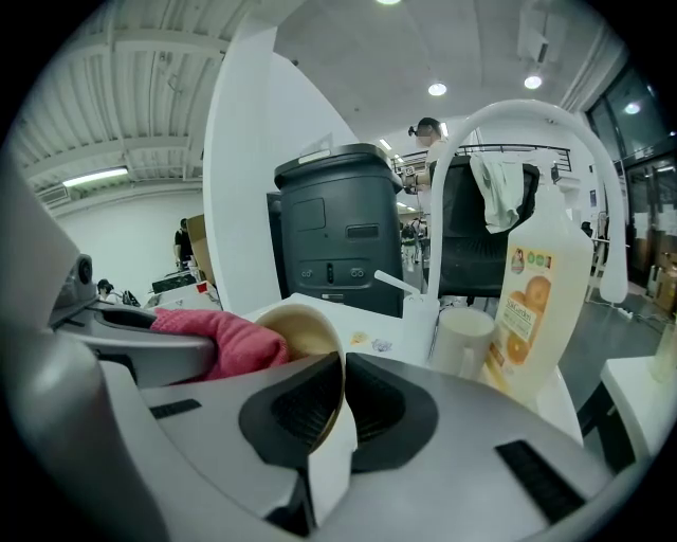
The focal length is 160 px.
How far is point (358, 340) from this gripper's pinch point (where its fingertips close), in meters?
0.242

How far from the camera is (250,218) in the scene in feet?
2.007

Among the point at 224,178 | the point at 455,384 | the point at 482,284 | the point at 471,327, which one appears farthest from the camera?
the point at 482,284

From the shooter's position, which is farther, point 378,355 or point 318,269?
point 318,269

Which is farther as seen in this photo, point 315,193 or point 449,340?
point 315,193

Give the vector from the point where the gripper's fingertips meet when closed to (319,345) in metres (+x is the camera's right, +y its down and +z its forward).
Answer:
(-0.013, 0.010, 0.028)

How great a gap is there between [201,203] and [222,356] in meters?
4.079

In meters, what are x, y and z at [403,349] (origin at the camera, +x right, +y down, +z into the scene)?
(0.104, 0.129, 0.249)

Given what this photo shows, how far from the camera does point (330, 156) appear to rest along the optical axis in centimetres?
51.0

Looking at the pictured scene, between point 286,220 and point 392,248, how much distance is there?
1.657ft

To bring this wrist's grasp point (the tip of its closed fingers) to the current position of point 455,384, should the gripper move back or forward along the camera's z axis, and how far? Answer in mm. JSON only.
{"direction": "back", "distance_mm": 56}

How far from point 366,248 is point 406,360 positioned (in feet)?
1.467

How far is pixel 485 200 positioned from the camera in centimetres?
44.2

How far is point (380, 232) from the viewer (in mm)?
598

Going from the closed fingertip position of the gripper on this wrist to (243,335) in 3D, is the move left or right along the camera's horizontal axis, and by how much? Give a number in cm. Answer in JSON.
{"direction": "left", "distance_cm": 7.1}

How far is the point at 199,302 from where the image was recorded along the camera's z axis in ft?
2.384

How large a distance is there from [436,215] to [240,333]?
0.251 meters

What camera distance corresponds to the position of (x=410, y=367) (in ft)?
0.255

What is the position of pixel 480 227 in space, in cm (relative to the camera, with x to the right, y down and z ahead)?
(59.8, -20.4, 55.2)

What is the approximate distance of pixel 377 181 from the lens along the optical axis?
568mm

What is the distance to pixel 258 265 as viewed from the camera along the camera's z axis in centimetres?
66.7

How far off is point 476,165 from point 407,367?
722 millimetres

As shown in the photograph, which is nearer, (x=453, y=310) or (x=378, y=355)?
(x=453, y=310)

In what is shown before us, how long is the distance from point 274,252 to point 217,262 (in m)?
0.297

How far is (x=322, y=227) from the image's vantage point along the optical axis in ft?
2.119

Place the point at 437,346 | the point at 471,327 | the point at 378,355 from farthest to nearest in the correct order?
the point at 378,355 > the point at 437,346 > the point at 471,327

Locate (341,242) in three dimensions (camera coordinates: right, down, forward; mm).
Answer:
(-5, -125, 635)
